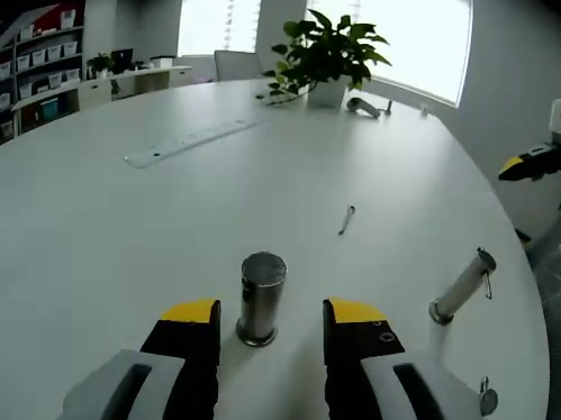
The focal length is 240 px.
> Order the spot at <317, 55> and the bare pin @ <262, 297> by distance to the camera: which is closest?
bare pin @ <262, 297>
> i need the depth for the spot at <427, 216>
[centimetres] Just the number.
27.5
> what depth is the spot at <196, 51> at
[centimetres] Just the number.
302.7
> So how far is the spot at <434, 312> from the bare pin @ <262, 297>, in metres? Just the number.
0.148
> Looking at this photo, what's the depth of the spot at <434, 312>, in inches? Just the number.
5.9
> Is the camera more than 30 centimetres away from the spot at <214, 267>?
No.
